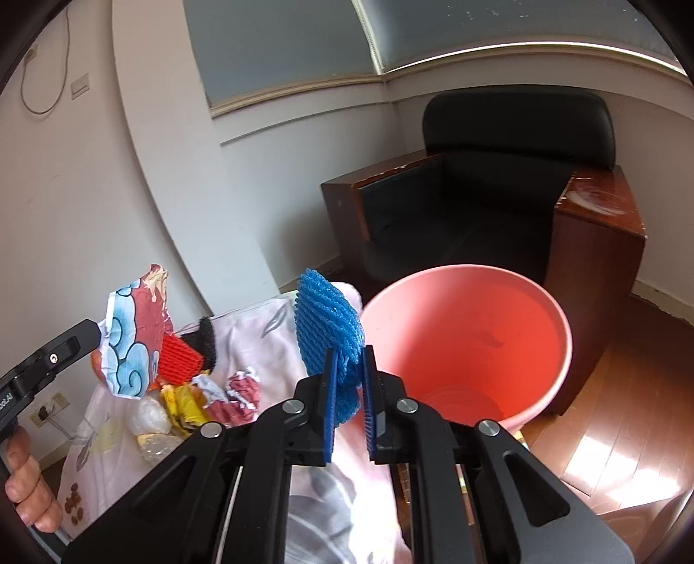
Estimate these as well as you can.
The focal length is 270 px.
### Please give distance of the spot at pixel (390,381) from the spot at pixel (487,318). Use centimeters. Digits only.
29.1

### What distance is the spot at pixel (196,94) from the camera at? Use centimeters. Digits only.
59.7

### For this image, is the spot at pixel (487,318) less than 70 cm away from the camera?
Yep

